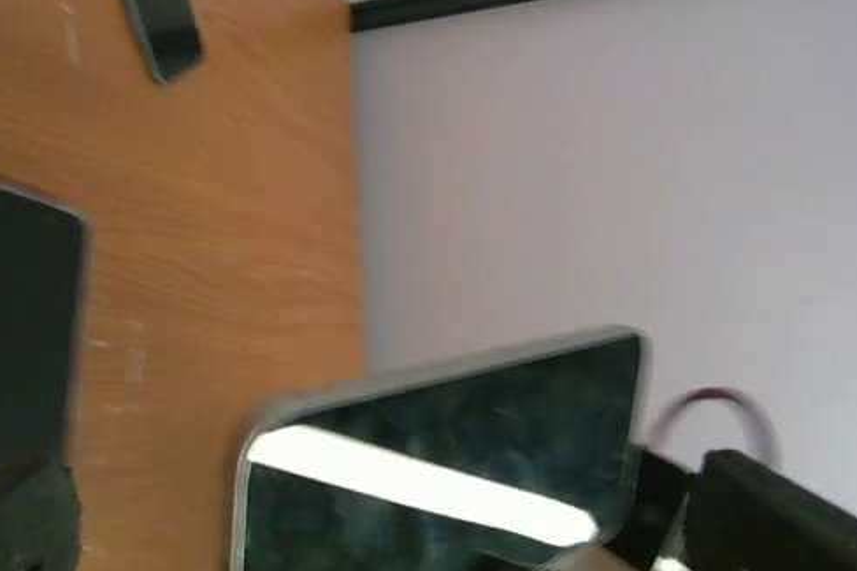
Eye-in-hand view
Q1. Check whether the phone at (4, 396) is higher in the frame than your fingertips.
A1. yes

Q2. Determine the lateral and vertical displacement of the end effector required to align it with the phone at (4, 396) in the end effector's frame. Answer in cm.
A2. 17 cm left and 12 cm down

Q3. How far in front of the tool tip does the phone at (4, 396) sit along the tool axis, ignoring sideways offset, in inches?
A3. 7 in

